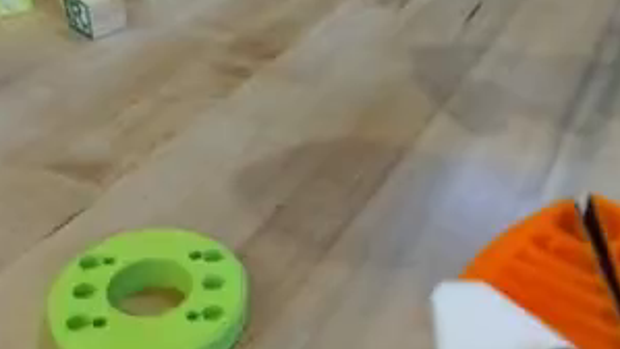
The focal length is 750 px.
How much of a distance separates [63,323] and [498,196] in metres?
0.26

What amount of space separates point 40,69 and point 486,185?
32.5 centimetres

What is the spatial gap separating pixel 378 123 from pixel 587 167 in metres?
0.14

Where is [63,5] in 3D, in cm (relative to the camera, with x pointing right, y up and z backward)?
(-19.6, 13.6, -64.2)

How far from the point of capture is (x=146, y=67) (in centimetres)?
57.1

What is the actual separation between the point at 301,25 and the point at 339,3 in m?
0.06

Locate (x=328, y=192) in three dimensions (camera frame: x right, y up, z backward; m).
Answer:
(0.012, -0.011, -0.458)

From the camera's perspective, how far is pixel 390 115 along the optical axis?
53.1cm

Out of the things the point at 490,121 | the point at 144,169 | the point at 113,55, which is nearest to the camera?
the point at 144,169

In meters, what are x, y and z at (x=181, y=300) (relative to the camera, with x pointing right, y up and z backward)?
(-0.062, -0.062, -0.381)

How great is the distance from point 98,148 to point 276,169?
111 millimetres

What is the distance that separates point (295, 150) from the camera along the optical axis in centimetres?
49.2

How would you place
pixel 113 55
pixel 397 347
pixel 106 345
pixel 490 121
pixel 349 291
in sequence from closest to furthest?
pixel 106 345 → pixel 397 347 → pixel 349 291 → pixel 490 121 → pixel 113 55

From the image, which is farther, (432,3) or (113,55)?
(432,3)

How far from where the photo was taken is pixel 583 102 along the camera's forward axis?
1.816 ft

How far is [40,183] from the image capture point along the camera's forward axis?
458mm

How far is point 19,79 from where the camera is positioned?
1.810 ft

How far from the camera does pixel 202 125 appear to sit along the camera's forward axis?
0.51m

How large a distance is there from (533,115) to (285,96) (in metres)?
0.18

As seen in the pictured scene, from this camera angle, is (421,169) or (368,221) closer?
(368,221)

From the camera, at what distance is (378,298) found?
38.7 cm

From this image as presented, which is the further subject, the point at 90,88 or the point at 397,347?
the point at 90,88

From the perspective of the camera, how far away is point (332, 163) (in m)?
0.48
